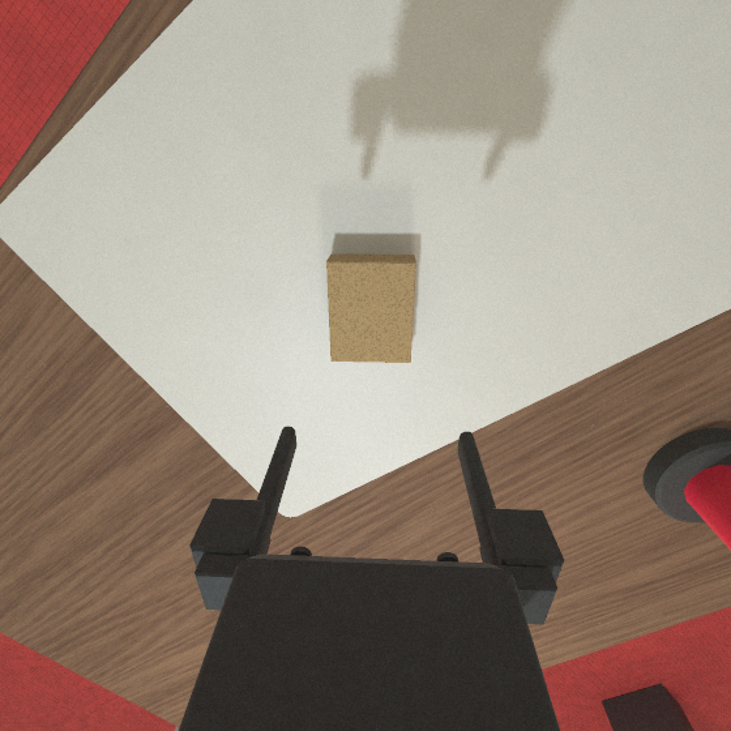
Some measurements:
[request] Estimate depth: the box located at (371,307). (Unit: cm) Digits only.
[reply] 27.0
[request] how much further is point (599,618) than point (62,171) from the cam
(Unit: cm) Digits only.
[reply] 18.3
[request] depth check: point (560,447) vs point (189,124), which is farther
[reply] point (560,447)
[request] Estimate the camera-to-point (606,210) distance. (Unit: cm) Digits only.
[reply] 26.0
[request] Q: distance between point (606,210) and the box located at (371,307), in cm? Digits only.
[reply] 16.6
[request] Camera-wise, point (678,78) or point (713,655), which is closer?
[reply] point (678,78)
